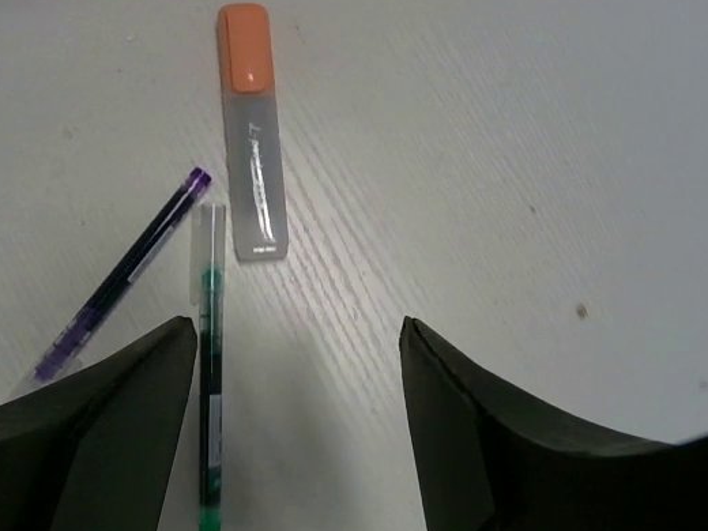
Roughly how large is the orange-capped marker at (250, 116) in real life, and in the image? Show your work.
Actual size ≈ 11.7 cm
Endpoints: (242, 3), (262, 259)
Size in the image = sqrt((262 - 242)^2 + (259 - 3)^2) = 257 px
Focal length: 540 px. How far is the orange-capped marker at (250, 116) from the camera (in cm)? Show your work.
Distance from the camera = focal length * actual size / size in the image = 540 * 11.7 / 257 = 24.6 cm
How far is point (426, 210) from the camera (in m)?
0.26
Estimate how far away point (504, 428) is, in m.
0.08
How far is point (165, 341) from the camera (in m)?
0.12
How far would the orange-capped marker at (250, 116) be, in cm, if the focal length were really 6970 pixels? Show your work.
Distance from the camera = focal length * actual size / size in the image = 6970 * 11.7 / 257 = 317.3 cm
